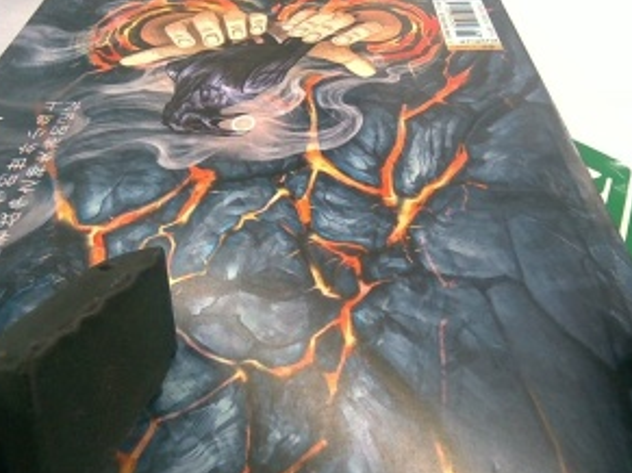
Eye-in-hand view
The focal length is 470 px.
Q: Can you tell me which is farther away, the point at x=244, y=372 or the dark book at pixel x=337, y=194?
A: The dark book at pixel x=337, y=194 is further away.
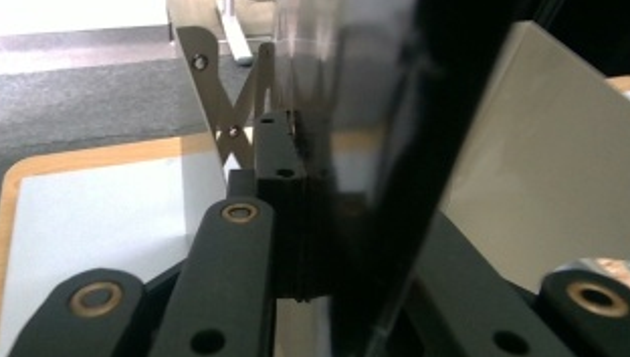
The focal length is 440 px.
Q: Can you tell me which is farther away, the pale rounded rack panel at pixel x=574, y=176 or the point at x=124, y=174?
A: The point at x=124, y=174 is further away.
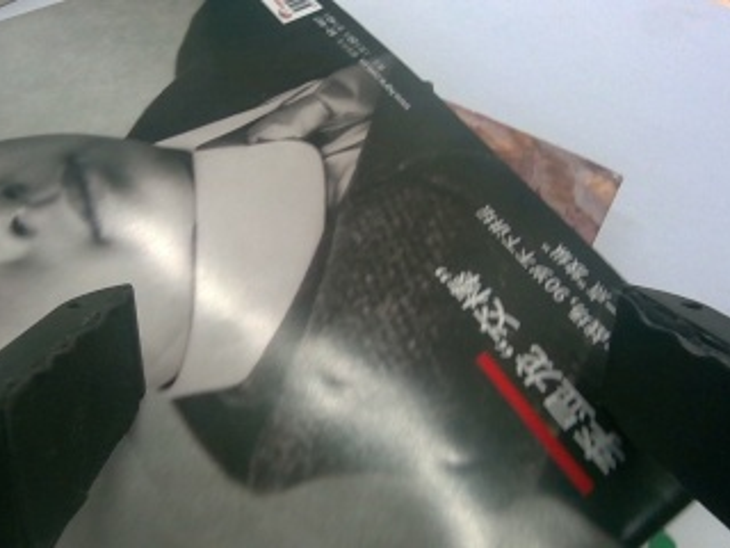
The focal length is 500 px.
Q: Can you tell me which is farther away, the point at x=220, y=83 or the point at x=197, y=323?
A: The point at x=220, y=83 is further away.
